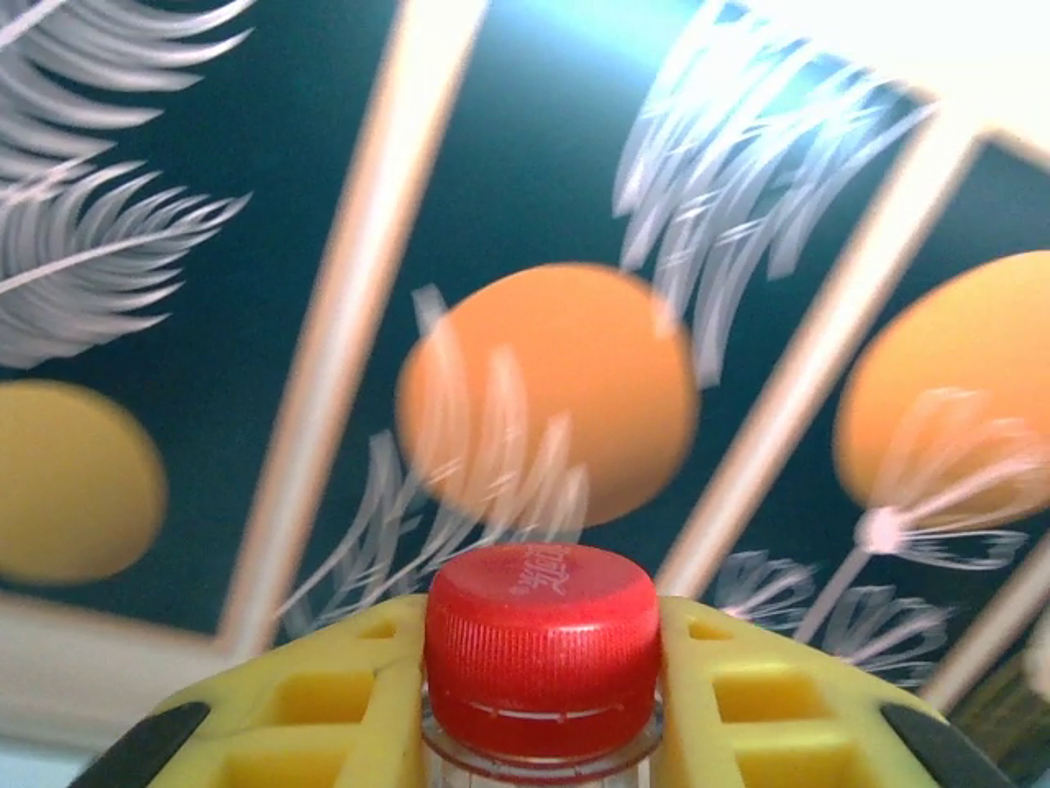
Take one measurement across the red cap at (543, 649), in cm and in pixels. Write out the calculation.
True span ~ 2.7 cm
Edges: (543, 545), (543, 755)
Span in the image = 755 - 545 = 210 px
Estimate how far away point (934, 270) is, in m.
0.489
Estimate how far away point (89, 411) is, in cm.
46.9
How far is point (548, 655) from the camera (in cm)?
7.1
